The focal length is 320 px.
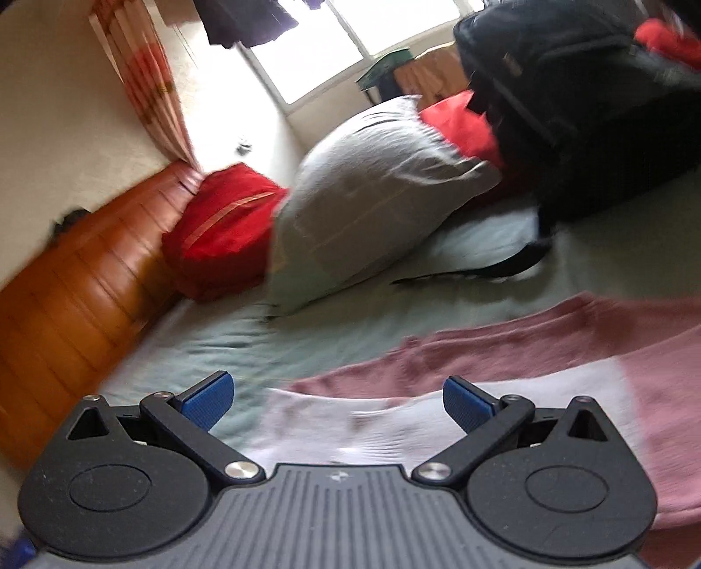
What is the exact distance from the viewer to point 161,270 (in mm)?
1203

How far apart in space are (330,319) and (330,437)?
0.22 meters

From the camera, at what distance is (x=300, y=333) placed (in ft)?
1.60

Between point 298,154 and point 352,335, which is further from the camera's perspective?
point 298,154

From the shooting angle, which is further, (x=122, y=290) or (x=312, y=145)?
(x=312, y=145)

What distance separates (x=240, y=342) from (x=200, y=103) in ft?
5.84

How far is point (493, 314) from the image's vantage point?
0.959ft

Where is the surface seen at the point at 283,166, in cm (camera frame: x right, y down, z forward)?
(-39.6, -94.8, 215.0)

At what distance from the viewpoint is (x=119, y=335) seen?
3.312ft

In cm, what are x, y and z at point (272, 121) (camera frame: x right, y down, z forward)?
(-50.2, -134.7, 214.8)

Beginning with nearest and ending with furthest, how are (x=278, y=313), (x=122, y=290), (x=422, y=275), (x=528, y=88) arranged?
(x=528, y=88) < (x=422, y=275) < (x=278, y=313) < (x=122, y=290)

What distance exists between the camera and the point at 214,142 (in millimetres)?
1660

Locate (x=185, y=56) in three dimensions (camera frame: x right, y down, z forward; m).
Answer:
(-1.009, -1.598, 1.507)

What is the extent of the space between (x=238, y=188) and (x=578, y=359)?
3.584 feet

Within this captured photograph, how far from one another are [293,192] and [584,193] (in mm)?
541

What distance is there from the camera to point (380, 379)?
0.994 feet

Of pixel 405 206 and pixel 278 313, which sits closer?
pixel 405 206

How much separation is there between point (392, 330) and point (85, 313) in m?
1.12

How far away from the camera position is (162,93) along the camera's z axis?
46.36 inches

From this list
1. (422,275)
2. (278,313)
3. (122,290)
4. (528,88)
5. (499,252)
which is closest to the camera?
(528,88)

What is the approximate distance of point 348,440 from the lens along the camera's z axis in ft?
0.84

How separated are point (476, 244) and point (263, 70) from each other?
2531mm

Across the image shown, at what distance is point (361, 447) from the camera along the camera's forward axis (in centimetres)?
24.2
